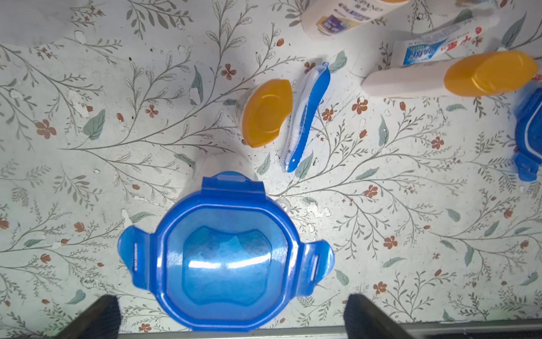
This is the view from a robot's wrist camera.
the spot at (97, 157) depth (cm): 23.7
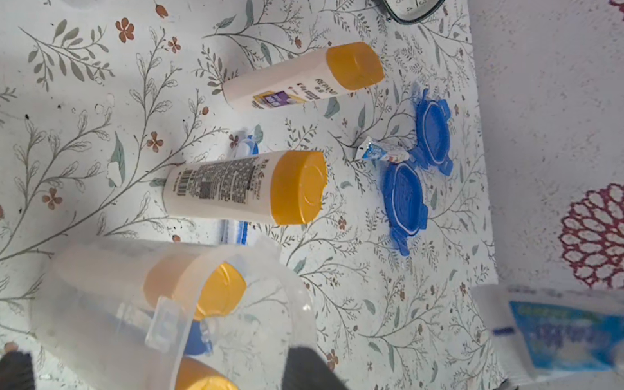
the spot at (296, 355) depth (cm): 9.9
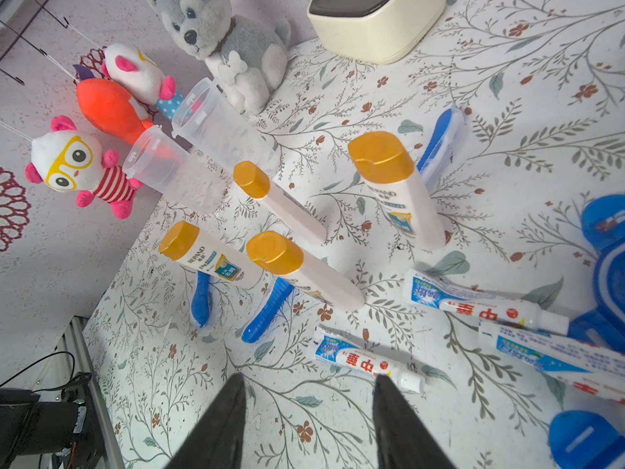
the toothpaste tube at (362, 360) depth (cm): 22.2
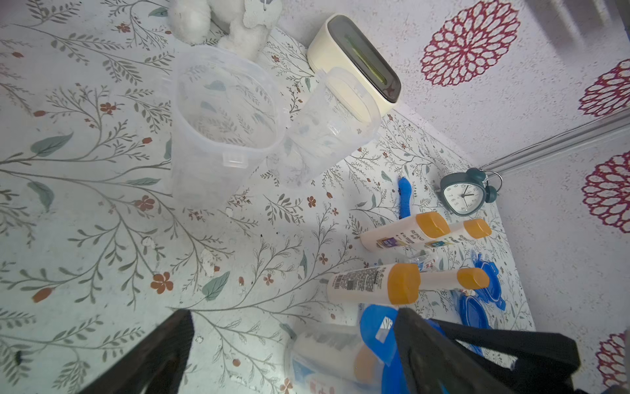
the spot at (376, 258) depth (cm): 35.5
